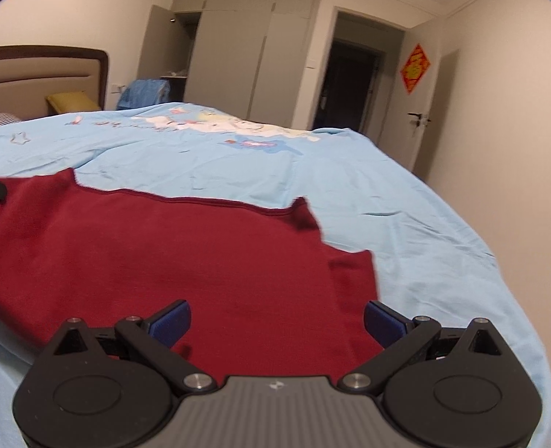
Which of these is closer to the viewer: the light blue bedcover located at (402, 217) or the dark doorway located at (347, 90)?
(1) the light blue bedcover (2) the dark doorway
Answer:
(1) the light blue bedcover
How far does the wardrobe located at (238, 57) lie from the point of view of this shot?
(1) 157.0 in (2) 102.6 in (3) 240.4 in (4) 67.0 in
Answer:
(2) 102.6 in
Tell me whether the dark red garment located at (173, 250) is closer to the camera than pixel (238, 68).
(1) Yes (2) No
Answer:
(1) Yes
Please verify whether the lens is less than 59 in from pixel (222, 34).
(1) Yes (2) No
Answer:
(2) No
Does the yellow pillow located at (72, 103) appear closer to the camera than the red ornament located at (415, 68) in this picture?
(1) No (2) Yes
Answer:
(2) Yes
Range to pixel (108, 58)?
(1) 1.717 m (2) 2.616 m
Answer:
(1) 1.717 m
